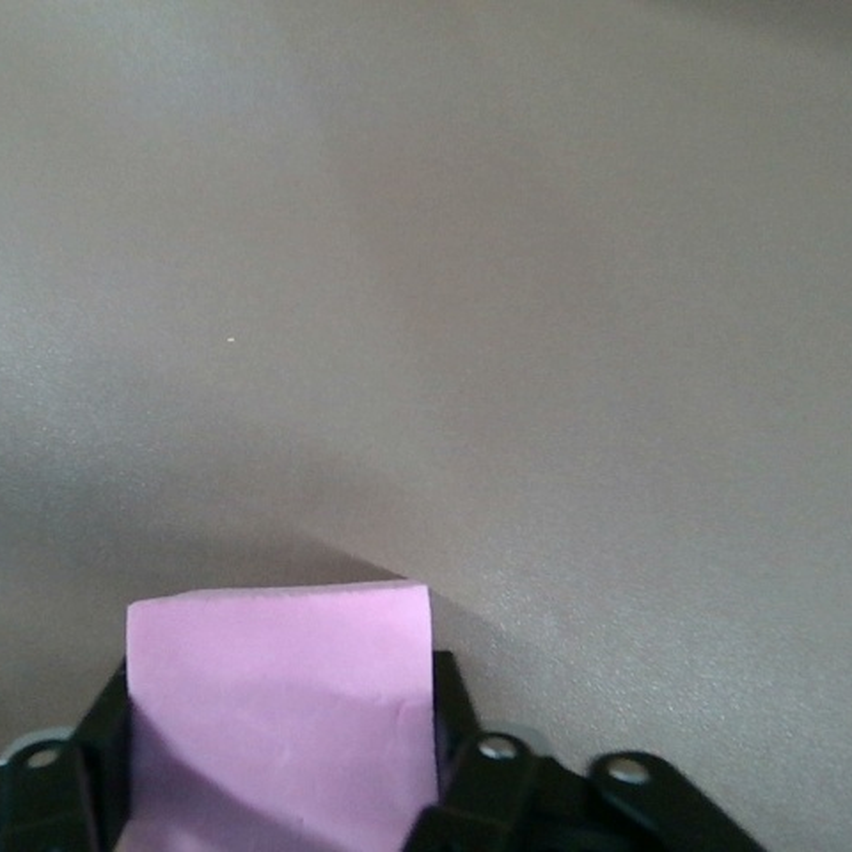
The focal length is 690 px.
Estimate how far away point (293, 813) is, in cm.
12.7
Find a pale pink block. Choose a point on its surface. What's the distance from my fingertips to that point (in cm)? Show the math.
Where the fingertips would meet: pixel (291, 678), depth ≈ 16.4 cm
Pale pink block: pixel (283, 700), depth ≈ 13.2 cm
Forward = object depth - fingertip depth = 13.2 - 16.4 = -3.2 cm
Right of the fingertips ≈ 0.1 cm
Down from the fingertips ≈ -0.7 cm
Distance = √(forward² + right² + down²) = √((-3.2)² + 0.1² + (-0.7)²) = 3.3 cm
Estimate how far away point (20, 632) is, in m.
0.19
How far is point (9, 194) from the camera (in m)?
0.22
